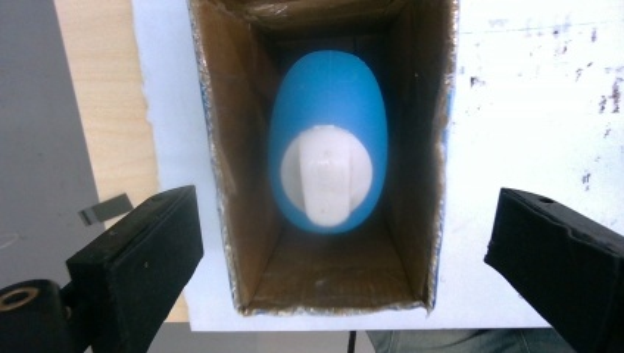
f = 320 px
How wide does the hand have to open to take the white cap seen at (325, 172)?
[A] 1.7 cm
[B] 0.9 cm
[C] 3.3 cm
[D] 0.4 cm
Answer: [C]
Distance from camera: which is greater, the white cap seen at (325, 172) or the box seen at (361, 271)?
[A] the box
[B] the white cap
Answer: [A]
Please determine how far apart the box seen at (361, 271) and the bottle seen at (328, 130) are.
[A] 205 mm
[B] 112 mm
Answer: [B]
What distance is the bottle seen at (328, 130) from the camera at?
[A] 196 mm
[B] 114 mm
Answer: [B]
